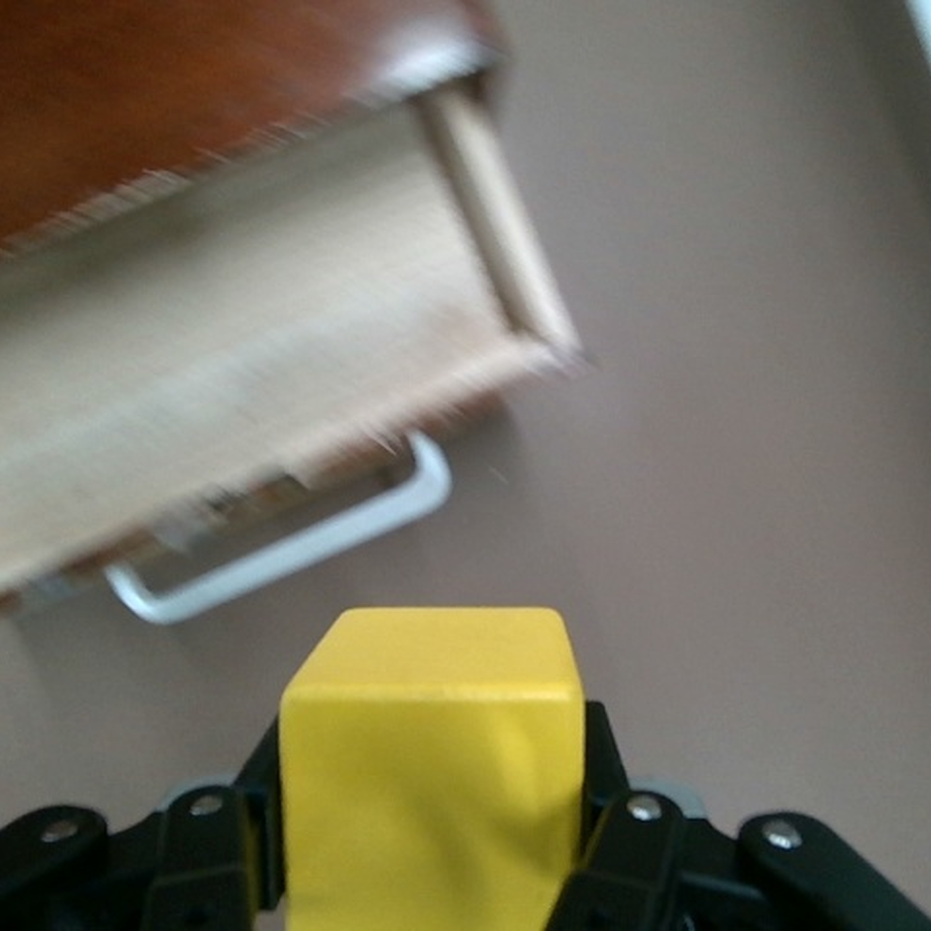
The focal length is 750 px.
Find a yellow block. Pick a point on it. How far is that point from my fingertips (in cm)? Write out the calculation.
Where the fingertips would meet: at (449, 741), depth ≈ 16.4 cm
Yellow block: at (431, 722), depth ≈ 12.0 cm
Forward = object depth - fingertip depth = 12.0 - 16.4 = -4.4 cm
Right of the fingertips ≈ 0.0 cm
Down from the fingertips ≈ -1.9 cm
Straight-line distance = sqrt(forward^2 + right^2 + down^2) = sqrt((-4.4)^2 + 0.0^2 + (-1.9)^2) = 4.8 cm
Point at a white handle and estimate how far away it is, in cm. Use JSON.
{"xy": [419, 495], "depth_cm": 36.0}
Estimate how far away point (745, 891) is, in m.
0.103
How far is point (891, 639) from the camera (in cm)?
55.6
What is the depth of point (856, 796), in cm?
55.7
